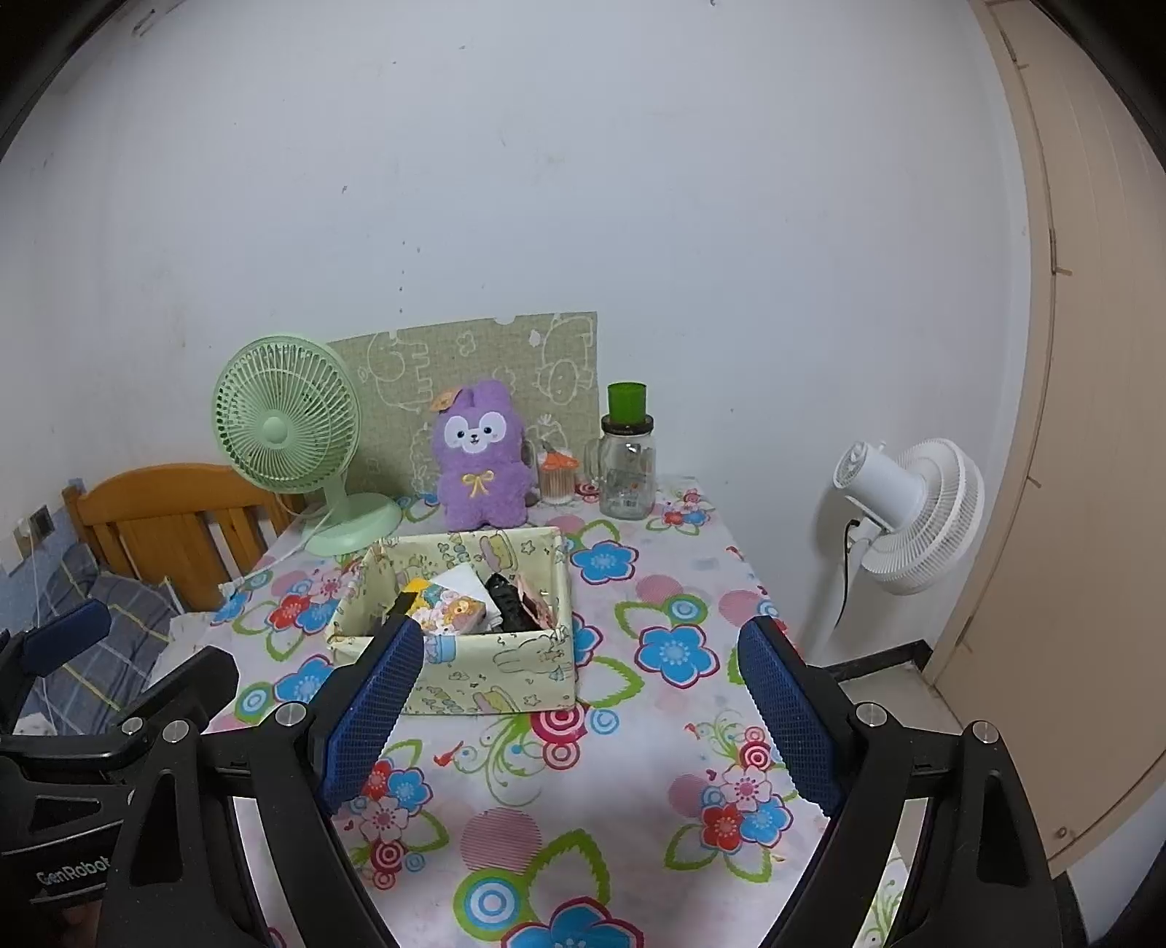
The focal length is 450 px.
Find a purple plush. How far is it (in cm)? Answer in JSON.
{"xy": [483, 482], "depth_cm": 61.1}
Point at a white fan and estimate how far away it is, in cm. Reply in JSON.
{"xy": [920, 502], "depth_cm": 58.8}
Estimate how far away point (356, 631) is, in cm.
34.4
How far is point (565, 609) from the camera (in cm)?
33.3
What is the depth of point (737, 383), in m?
0.70
